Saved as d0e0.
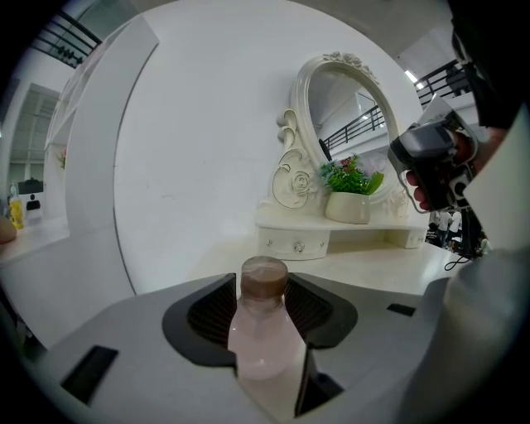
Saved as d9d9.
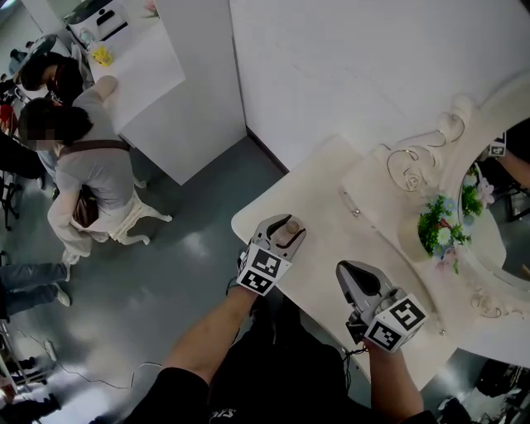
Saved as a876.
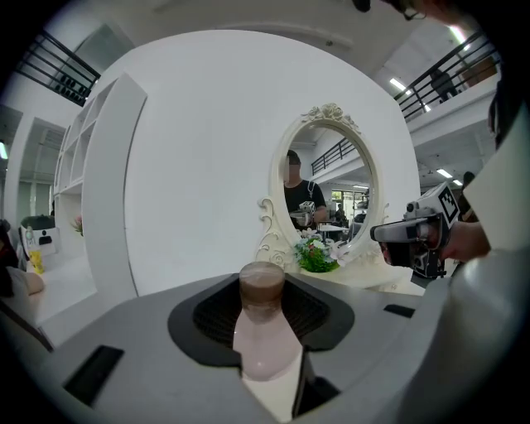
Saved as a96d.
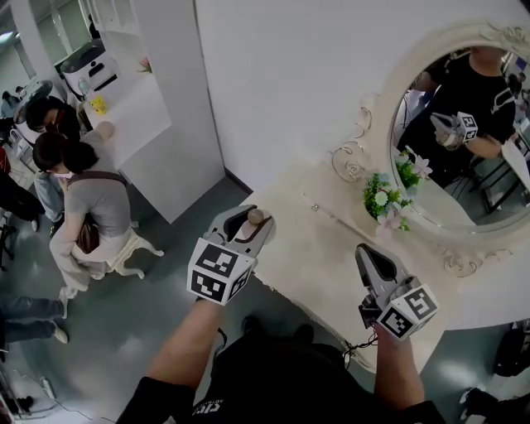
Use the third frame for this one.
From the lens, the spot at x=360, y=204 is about 0.498 meters away.
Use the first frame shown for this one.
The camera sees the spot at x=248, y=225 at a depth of 0.416 meters.
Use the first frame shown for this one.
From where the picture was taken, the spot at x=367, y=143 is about 0.380 meters away.
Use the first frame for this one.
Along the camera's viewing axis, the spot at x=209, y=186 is 0.395 meters out.
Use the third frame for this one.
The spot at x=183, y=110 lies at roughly 0.477 meters from the camera.
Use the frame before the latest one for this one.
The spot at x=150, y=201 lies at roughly 0.490 meters from the camera.
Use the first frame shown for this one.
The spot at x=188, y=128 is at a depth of 0.361 meters.
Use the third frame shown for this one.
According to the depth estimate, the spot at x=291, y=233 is 0.448 meters from the camera.
